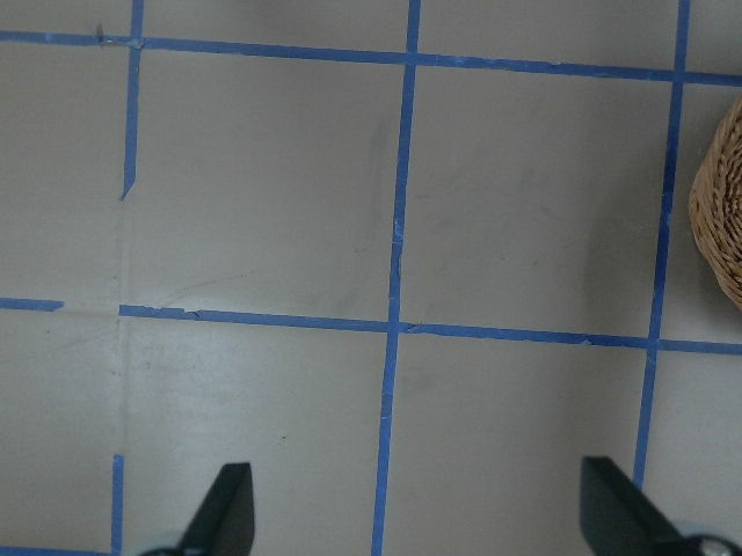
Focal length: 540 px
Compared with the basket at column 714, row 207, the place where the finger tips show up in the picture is lower.
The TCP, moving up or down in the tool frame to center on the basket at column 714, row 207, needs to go 83 mm up.
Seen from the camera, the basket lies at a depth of 406 mm.
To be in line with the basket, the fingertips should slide 245 mm right.
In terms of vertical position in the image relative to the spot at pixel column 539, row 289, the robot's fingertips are further down.
